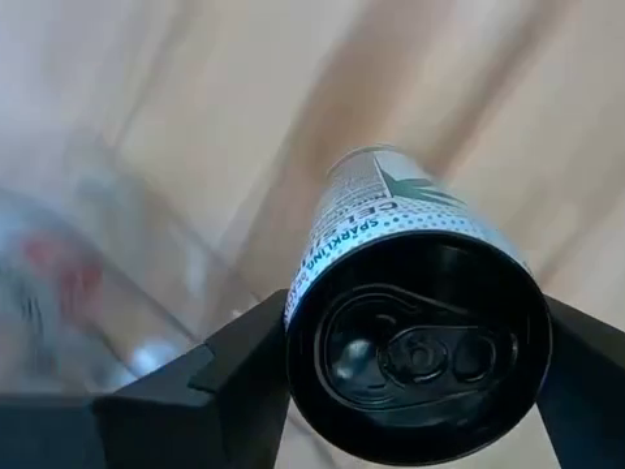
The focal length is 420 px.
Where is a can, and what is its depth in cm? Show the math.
Pixel: (418, 319)
Endpoints: (296, 275), (548, 359)
Apparent size = sqrt((548 - 296)^2 + (359 - 275)^2) = 266 px
True size: about 5.4 cm
Depth = focal length * true size / apparent size = 420 * 5.4 / 266 = 8.5 cm
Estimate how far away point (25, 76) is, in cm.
19.6
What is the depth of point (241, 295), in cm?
24.8
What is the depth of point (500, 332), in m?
0.082
